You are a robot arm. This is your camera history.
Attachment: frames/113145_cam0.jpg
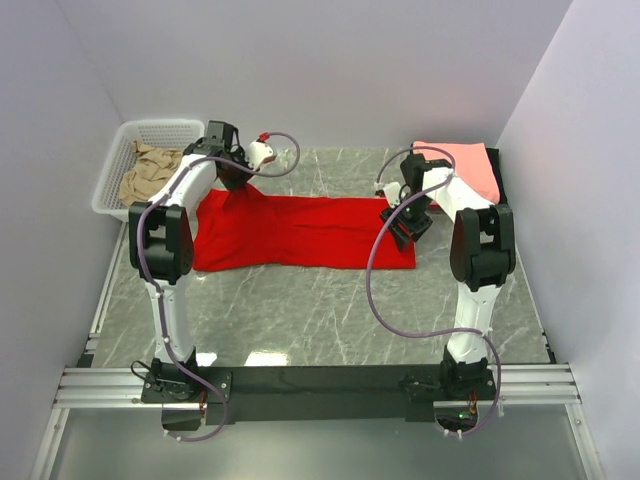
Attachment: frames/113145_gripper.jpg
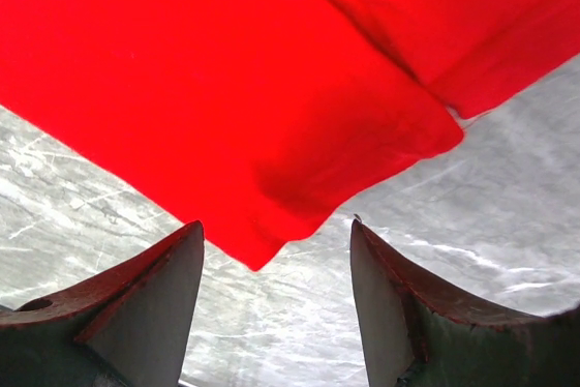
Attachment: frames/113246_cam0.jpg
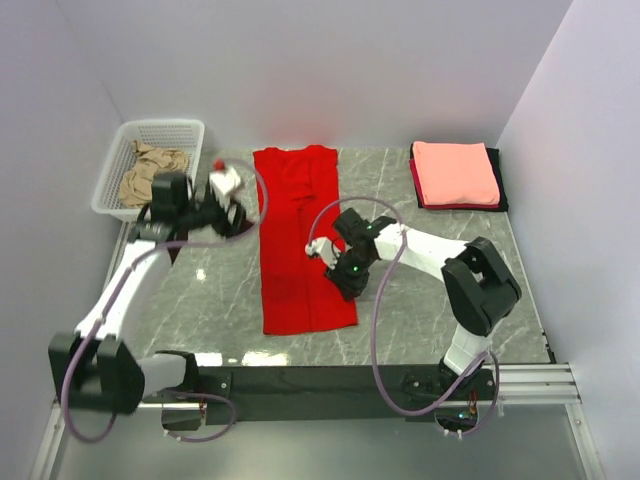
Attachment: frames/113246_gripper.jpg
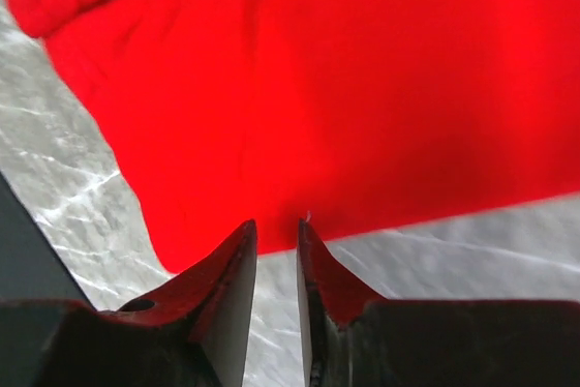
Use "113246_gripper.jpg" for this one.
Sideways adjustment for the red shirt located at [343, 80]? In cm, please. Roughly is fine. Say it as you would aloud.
two centimetres to the right

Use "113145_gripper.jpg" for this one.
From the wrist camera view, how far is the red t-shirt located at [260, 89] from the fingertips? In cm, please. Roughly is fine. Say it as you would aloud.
five centimetres

